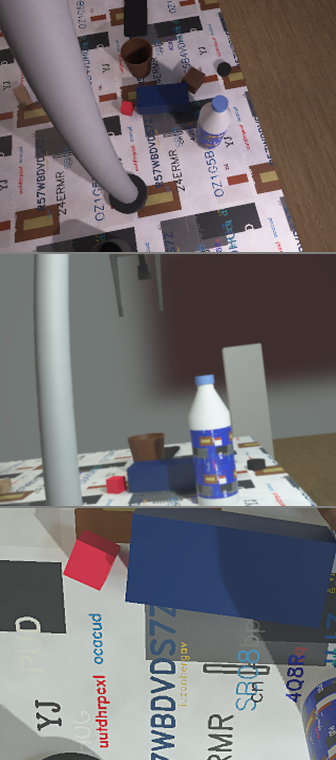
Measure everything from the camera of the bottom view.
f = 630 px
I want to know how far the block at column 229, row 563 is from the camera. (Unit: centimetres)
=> 40.5 centimetres from the camera.
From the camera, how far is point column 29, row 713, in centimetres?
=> Maybe 51.7 centimetres.
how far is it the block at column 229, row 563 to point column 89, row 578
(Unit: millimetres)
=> I get 98 millimetres.
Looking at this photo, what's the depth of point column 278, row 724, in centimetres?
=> That's 50.2 centimetres.
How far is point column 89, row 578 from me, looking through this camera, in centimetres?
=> Close to 43.7 centimetres.
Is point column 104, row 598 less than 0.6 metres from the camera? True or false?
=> true
